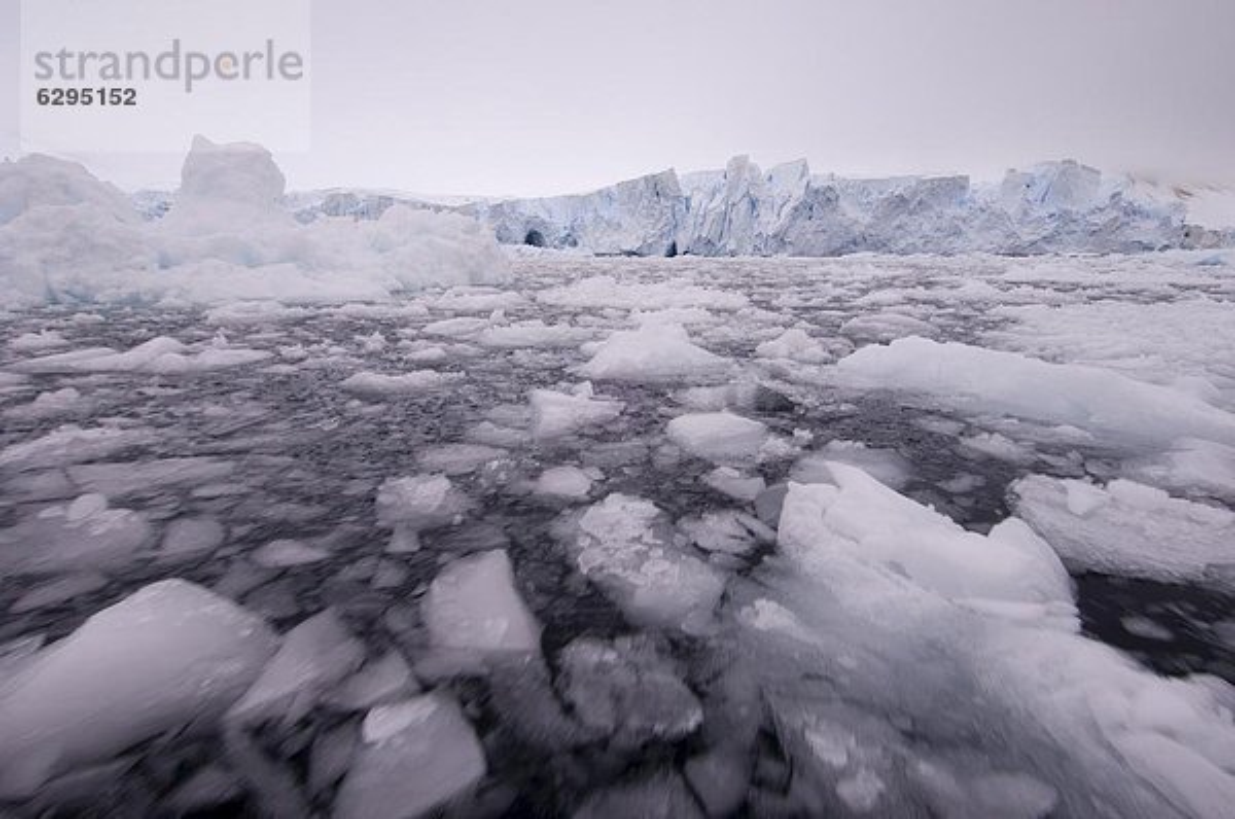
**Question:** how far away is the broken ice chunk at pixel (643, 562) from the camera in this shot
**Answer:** 186.4 in.

